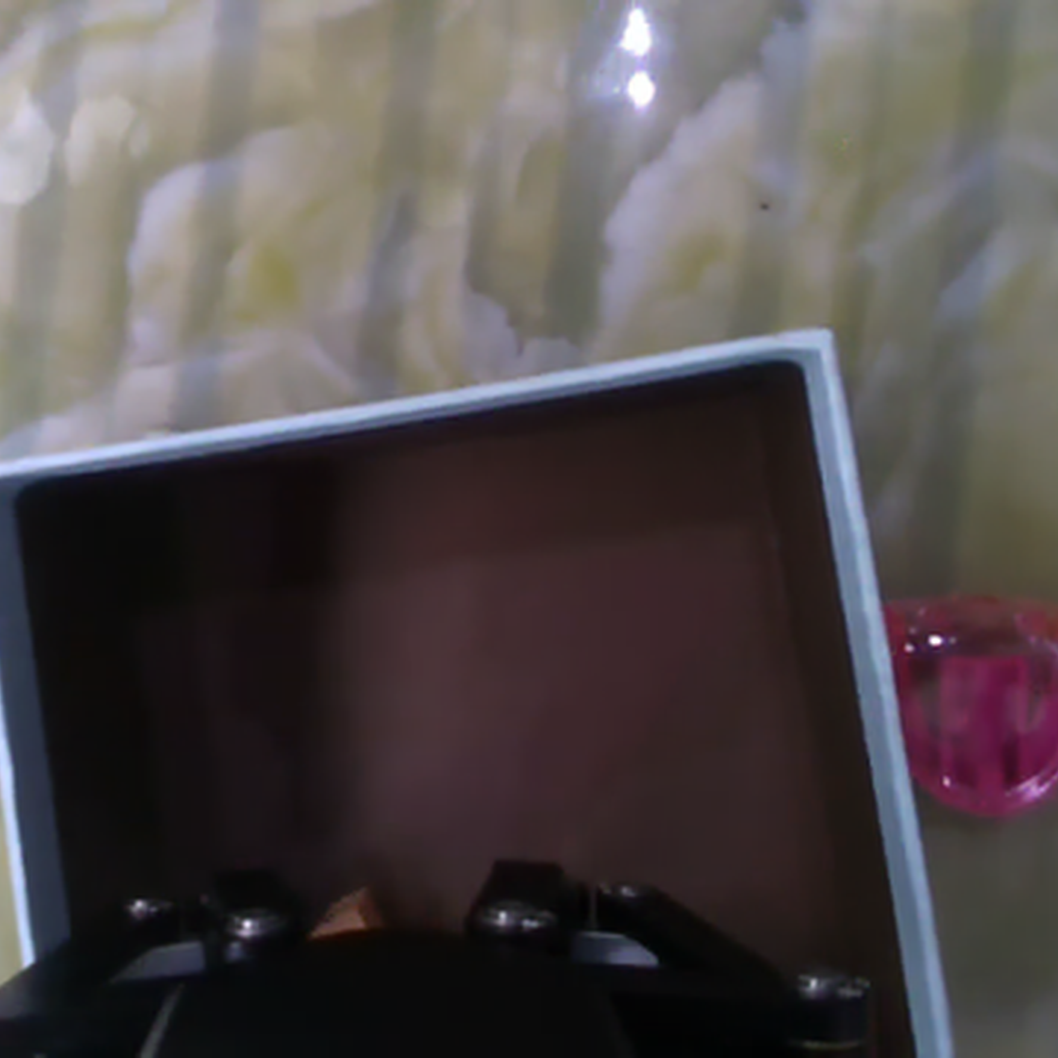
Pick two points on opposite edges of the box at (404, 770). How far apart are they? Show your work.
Actual span ≈ 14.2 cm
Edge pixels: (12, 835), (888, 691)
Span in pixels = √((888 - 12)² + (835 - 691)²) = 888 px
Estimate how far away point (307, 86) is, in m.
0.293
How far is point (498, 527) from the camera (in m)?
0.284
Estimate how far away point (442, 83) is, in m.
0.289
